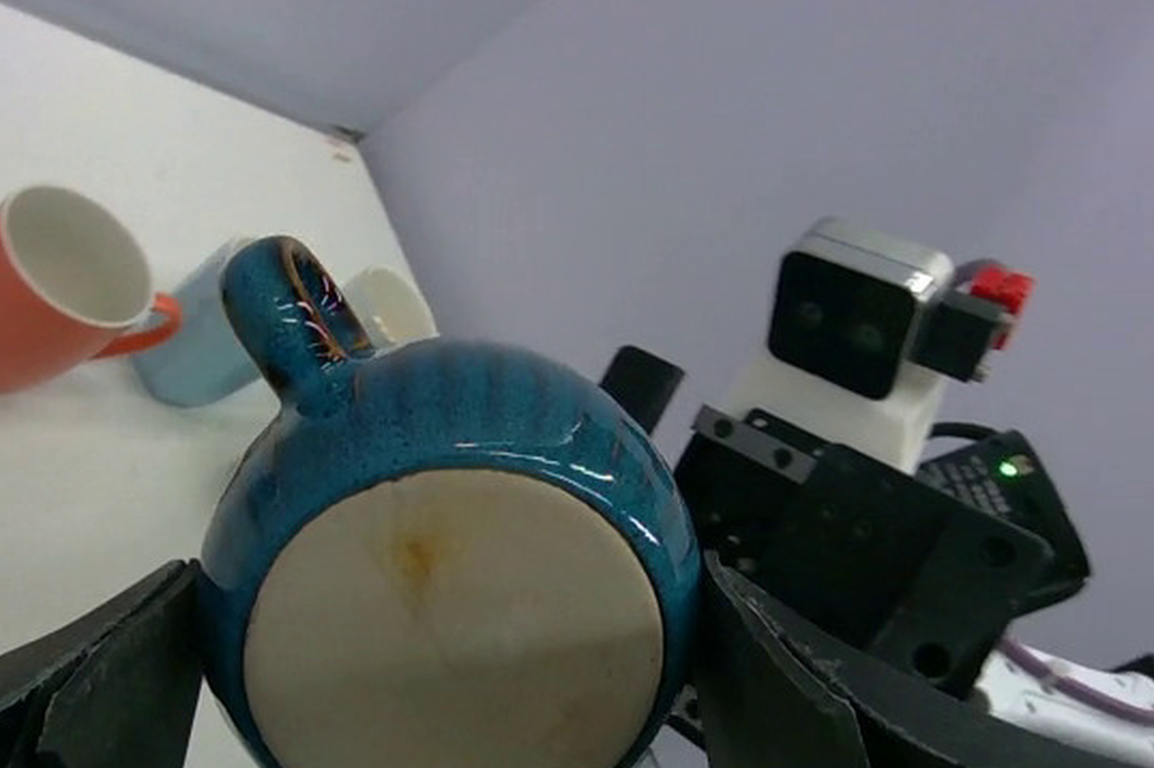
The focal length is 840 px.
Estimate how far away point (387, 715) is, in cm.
12.5
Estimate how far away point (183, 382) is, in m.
0.543
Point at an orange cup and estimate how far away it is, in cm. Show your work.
Location: (9, 286)
Edge pixels: (9, 196), (66, 369)
Apparent span = √((66 - 9)² + (369 - 196)²) = 182 px
Real span ≈ 8.8 cm
Distance from the camera = focal length × real span / apparent span = 840 × 8.8 / 182 = 40.6 cm
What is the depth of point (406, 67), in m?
0.938
